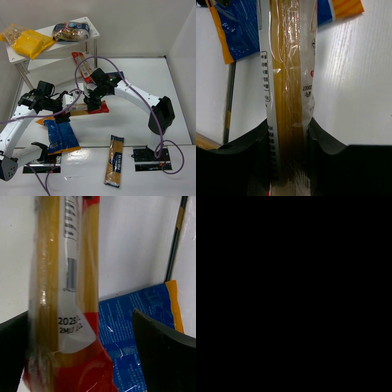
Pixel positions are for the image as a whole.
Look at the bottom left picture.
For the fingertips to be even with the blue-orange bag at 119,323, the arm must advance 4.9 centimetres.
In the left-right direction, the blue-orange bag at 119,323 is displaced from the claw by 5.3 centimetres to the right.
